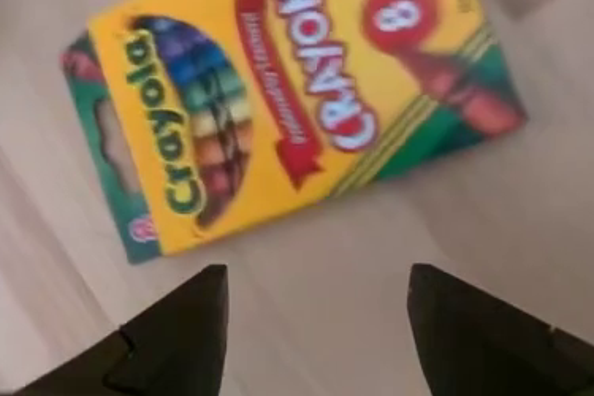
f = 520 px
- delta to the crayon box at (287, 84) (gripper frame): 0.8 centimetres to the left, then 3.8 centimetres up, then 3.5 centimetres forward
